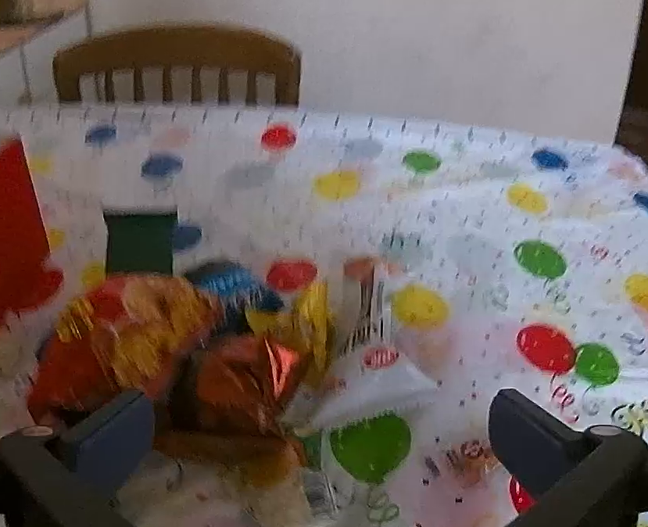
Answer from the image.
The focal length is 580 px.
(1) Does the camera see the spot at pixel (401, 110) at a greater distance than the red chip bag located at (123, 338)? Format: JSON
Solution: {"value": true}
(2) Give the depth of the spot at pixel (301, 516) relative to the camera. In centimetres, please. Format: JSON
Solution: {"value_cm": 24.2}
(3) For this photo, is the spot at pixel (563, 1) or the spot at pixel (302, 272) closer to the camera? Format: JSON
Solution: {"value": "spot at pixel (302, 272)"}
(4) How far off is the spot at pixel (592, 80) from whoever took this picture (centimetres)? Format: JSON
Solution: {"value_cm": 118.9}
